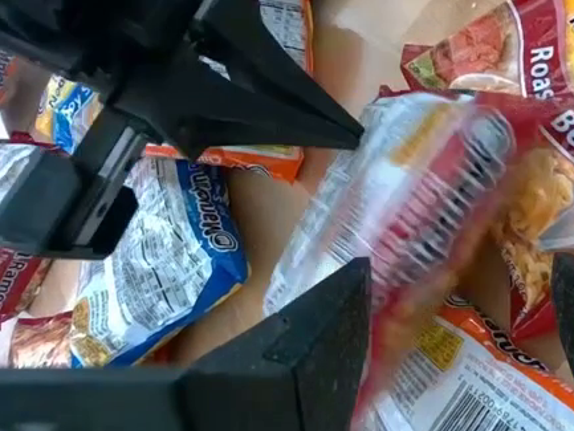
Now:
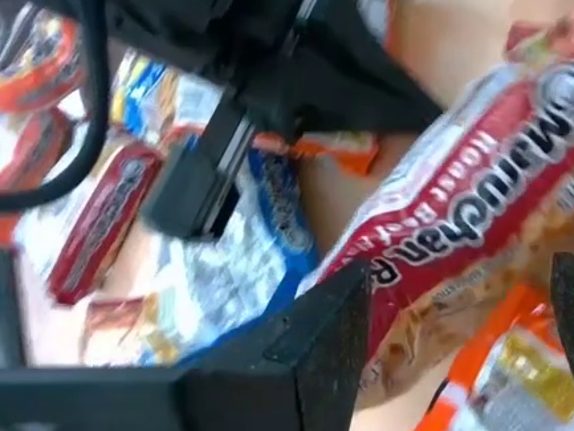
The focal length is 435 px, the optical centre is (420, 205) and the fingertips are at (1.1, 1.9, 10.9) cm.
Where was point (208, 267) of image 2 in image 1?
[137, 273]
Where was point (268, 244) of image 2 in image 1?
[195, 248]
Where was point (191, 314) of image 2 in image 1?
[122, 317]
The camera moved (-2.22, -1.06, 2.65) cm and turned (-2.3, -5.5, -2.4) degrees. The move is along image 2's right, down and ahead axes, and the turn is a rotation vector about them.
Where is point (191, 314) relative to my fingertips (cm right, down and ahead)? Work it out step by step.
Same point in image 1: (122, 317)
Lens distortion: small
Without the rotation = (122, 317) rotated by (2.3, 5.5, 2.4) degrees = (178, 282)
Parallax in y = 282 - 314 = -32 px
Pixels from centre = 282 - 205 = 77 px
Depth = (focal length * move down - pixels from centre * move ahead) / parallax = (435 * (-1.06) - 77 * 2.65) / (-32) = (-461.1 - 204.05) / (-32) = -665.15 / (-32) = 20.8 cm
Right of the camera ≈ -11.1 cm
Down from the camera ≈ 5.3 cm
Offset = (right, down, depth) - fingertips = (-11.1, 5.3, 20.8) - (1.1, 1.9, 10.9) = (-12.2, 3.4, 9.9) cm
Between the fingers? no
